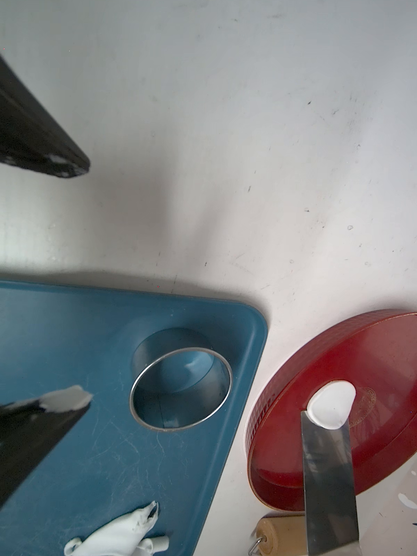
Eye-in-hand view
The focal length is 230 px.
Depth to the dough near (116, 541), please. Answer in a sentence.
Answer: I'd estimate 8.8 inches.
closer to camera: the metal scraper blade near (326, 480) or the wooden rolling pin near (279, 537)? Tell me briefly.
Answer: Should be the metal scraper blade.
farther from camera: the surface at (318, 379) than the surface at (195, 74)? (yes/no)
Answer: yes
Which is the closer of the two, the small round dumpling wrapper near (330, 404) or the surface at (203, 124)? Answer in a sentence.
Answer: The surface at (203, 124) is closer.
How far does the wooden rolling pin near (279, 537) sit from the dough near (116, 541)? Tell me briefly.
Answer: Roughly 8.3 inches.
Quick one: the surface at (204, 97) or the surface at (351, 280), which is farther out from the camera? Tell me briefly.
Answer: The surface at (351, 280).
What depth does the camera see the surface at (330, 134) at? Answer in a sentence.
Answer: The surface at (330, 134) sits about 7.1 inches away.
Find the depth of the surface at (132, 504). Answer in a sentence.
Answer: It's about 9.4 inches away.
